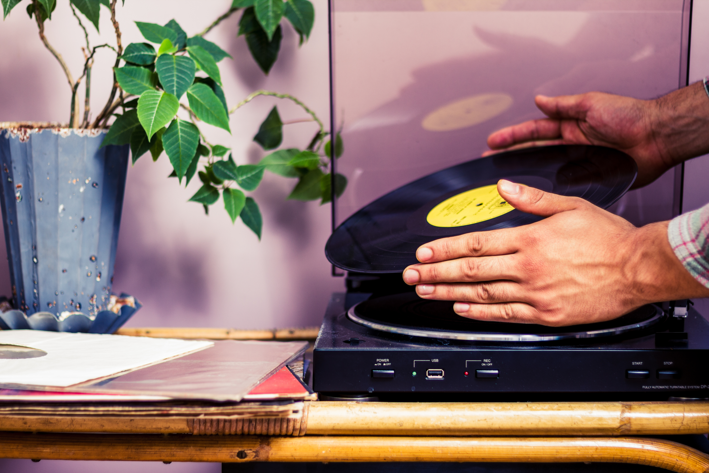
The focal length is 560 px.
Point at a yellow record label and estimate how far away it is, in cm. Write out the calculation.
Pixel: (469, 208)
Edges: (426, 218), (503, 199)
Apparent size = √((503 - 426)² + (218 - 199)²) = 79 px
True size ≈ 8.0 cm
Distance = focal length × true size / apparent size = 560 × 8.0 / 79 = 56.7 cm
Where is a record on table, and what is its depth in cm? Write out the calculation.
Pixel: (481, 330)
Edges: (347, 315), (660, 322)
Apparent size = √((660 - 347)² + (322 - 315)²) = 313 px
True size ≈ 27.5 cm
Distance = focal length × true size / apparent size = 560 × 27.5 / 313 = 49.2 cm
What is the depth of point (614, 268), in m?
0.446
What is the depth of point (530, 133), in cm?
72.1
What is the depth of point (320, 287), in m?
0.813
